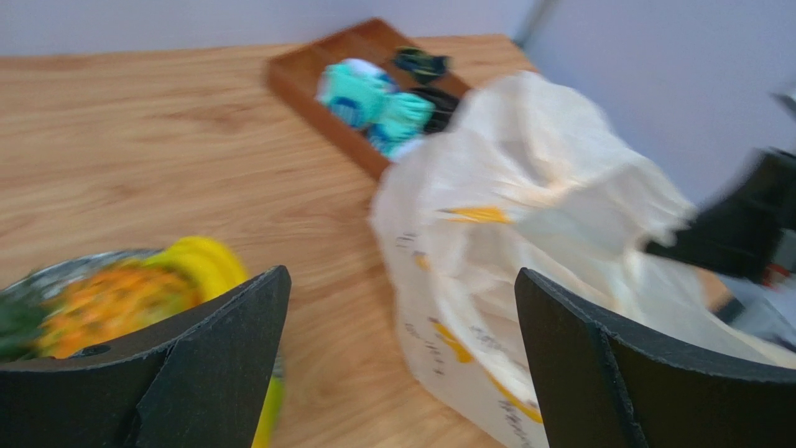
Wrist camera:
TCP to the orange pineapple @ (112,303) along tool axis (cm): 6.4
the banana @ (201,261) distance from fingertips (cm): 27.9
